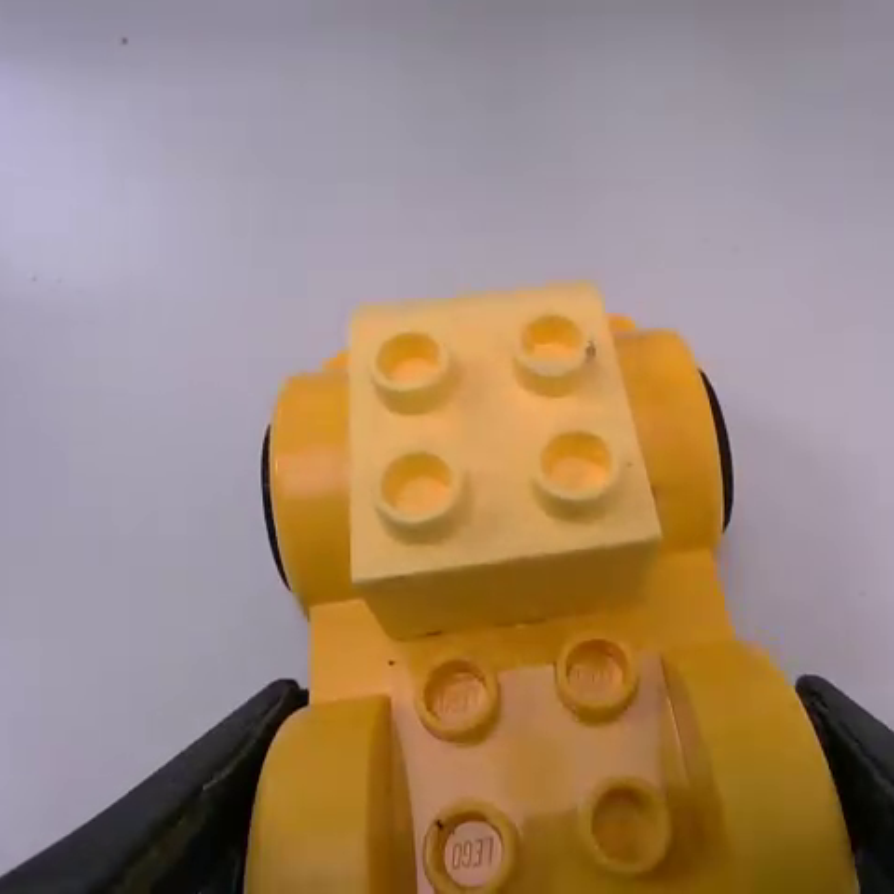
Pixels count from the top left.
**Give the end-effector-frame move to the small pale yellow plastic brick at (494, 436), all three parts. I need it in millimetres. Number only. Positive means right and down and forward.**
-7, -39, 4

